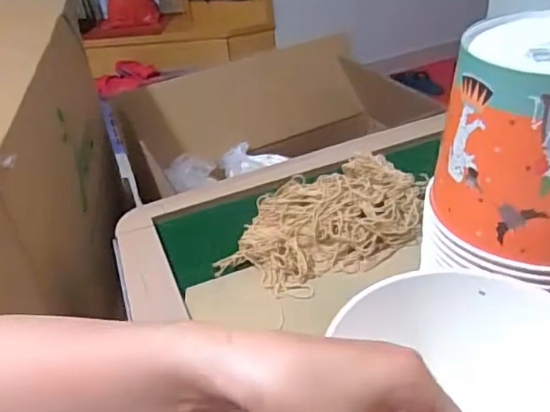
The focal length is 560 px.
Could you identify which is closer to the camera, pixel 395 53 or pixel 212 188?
pixel 212 188

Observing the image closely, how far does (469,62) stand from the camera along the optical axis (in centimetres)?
37.4

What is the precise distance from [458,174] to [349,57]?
43.17 inches

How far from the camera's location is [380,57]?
283.9 cm

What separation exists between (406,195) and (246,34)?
2.22 meters

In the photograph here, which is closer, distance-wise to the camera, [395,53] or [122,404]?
[122,404]

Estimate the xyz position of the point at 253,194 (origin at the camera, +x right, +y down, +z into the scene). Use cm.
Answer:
(-2.8, -1.5, 72.6)

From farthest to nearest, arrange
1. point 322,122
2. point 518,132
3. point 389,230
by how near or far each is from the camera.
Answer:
point 322,122, point 389,230, point 518,132

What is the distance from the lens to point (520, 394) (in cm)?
30.3

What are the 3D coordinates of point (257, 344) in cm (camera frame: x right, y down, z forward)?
(-0.8, 6.3, 25.2)

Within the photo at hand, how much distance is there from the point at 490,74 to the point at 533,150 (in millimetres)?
55

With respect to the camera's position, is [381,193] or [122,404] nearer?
[122,404]

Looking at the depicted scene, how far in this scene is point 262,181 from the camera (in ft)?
2.41

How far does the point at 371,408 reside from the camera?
243mm

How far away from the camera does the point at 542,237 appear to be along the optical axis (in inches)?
14.88

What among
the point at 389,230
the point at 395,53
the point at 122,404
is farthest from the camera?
the point at 395,53

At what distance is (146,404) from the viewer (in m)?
0.28

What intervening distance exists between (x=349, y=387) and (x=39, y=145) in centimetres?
60.0

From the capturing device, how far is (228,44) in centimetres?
275.3

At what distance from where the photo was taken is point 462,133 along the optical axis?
39.3 cm

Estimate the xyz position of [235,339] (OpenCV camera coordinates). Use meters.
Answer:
(-0.018, 0.062, 0.256)

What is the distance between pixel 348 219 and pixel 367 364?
353 mm

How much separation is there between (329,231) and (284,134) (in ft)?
3.25
